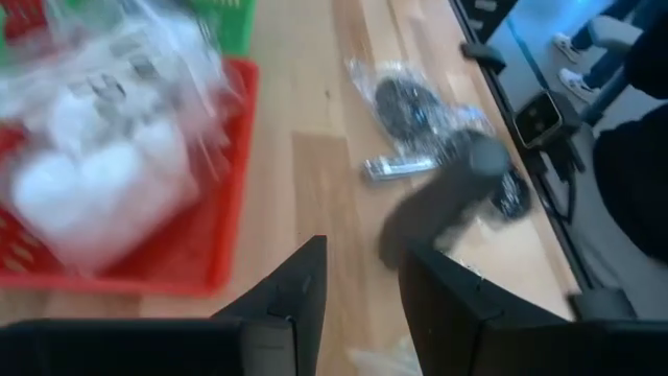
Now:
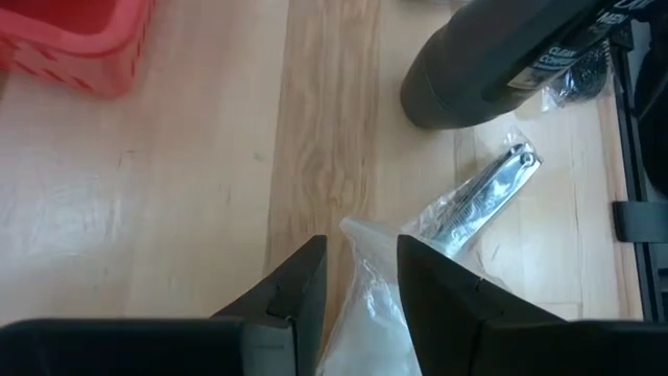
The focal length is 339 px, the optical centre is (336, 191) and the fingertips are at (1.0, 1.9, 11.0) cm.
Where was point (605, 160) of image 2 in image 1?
[551, 263]
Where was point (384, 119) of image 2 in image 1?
[369, 271]
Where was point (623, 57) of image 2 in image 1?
[542, 178]
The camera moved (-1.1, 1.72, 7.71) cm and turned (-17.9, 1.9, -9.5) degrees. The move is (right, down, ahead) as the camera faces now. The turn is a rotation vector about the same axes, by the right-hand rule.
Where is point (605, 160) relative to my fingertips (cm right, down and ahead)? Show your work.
Match in image 1: (551, 263)
Lens distortion: small
Without the rotation = (551, 263) rotated by (17.9, -1.9, 9.5) degrees = (524, 188)
Parallax in x = 524 - 605 = -81 px
Pixels from centre = 524 - 336 = 188 px
Depth = (focal length · move right - pixels from centre · move ahead) / parallax = (339 · (-1.1) - 188 · 7.71) / (-81) = (-372.9 - 1449.48) / (-81) = -1822.38 / (-81) = 22.5 cm
Right of the camera ≈ 18.2 cm
Down from the camera ≈ -2.1 cm
From the fingertips = (right, down, depth) - fingertips = (18.2, -2.1, 22.5) - (1.0, 1.9, 11.0) = (17.2, -4.0, 11.5) cm
Between the fingers? no
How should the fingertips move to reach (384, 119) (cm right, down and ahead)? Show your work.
Match in image 1: (369, 271)
Lens distortion: small
Without the rotation = (369, 271) rotated by (17.9, -1.9, 9.5) degrees = (352, 167)
Parallax in y = 167 - 119 = 48 px
Pixels from centre = 167 - 191 = -24 px
Depth = (focal length · move down - pixels from centre · move ahead) / parallax = (339 · 1.72 - (-24) · 7.71) / 48 = (583.08 - (-185.04)) / 48 = 768.12 / 48 = 16.0 cm
Right of the camera = (x - centre x) · depth / focal length = (384 - 336) · 16.0 / 339 = 2.3 cm
Down from the camera = (y - centre y) · depth / focal length = (119 - 191) · 16.0 / 339 = -3.4 cm
From the fingertips = (right, down, depth) - fingertips = (2.3, -3.4, 16.0) - (1.0, 1.9, 11.0) = (1.3, -5.3, 5.0) cm
Between the fingers? no
